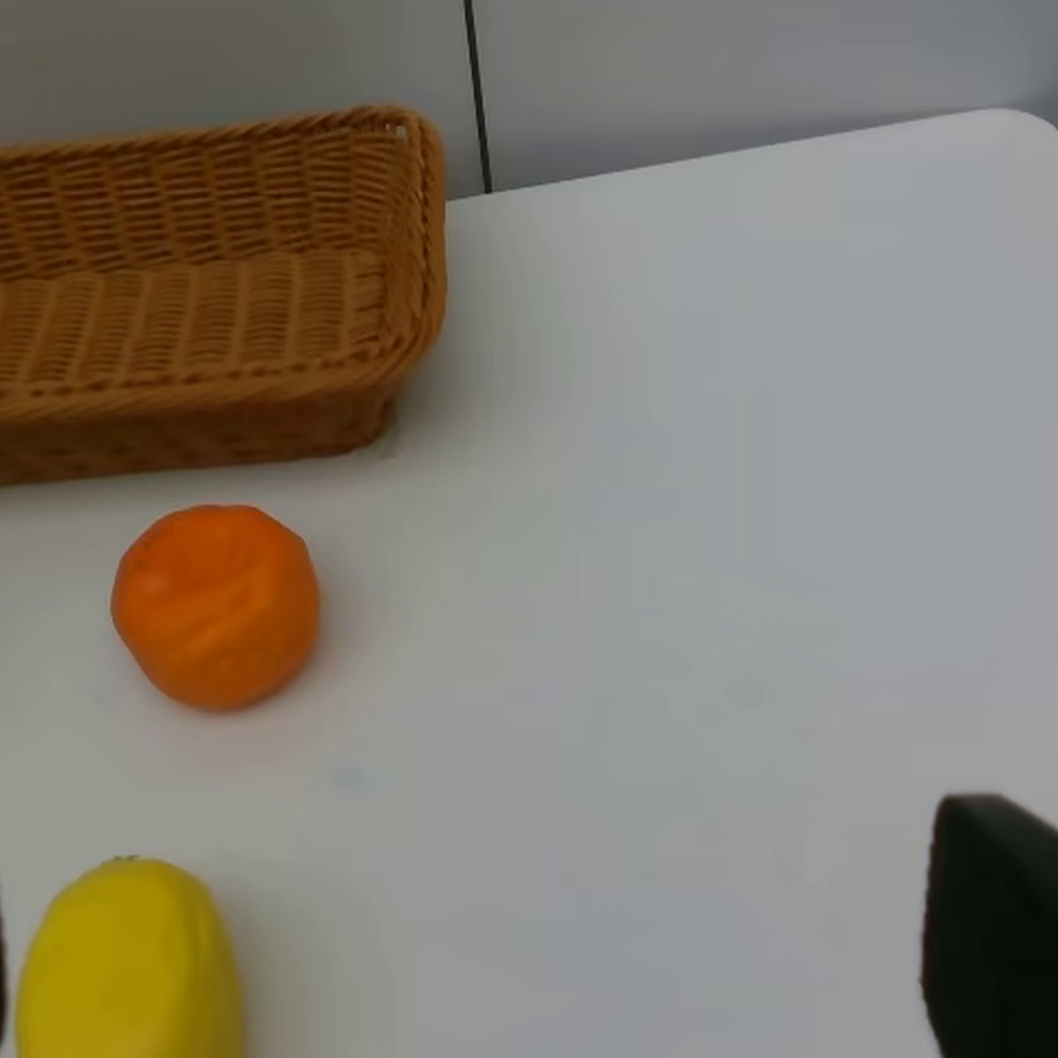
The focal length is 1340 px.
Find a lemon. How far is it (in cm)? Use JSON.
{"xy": [128, 966], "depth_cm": 34.9}
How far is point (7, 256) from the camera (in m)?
0.660
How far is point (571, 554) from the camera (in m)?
0.511
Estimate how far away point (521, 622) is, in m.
0.490
